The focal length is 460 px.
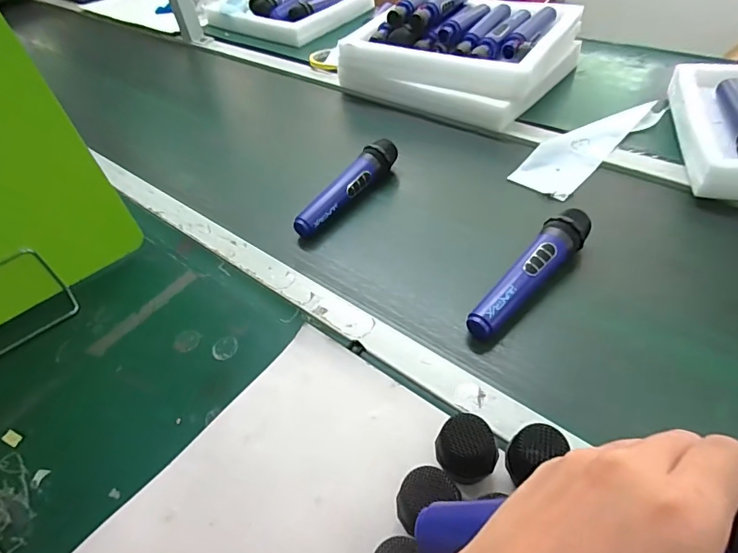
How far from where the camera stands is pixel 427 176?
0.714m

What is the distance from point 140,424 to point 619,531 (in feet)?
1.417

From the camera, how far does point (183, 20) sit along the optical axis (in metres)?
1.155

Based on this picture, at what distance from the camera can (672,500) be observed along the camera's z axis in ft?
0.502

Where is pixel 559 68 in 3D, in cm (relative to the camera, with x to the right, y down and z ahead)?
(33.3, -36.4, 80.9)

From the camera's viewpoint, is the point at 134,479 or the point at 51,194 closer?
the point at 134,479

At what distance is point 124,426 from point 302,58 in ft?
2.967

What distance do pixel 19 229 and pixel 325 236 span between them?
38.4 cm

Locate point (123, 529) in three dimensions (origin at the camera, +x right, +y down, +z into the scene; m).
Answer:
(-0.206, 0.213, 0.390)

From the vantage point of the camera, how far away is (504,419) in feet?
1.380

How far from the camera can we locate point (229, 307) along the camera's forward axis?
0.545 meters

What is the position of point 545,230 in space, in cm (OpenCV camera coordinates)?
(20.7, -5.4, 54.5)

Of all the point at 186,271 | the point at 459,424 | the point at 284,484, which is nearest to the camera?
the point at 459,424

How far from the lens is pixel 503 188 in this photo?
2.180 feet

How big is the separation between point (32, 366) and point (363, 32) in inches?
29.71

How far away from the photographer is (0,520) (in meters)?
0.412

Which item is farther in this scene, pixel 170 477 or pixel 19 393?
pixel 19 393

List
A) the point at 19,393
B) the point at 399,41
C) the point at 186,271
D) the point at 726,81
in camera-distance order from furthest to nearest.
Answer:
the point at 399,41
the point at 726,81
the point at 186,271
the point at 19,393

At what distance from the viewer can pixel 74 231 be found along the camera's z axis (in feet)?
2.194

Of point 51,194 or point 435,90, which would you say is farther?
point 435,90

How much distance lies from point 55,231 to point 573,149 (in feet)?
2.452

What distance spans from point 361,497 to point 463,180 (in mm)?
474

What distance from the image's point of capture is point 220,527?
383 mm
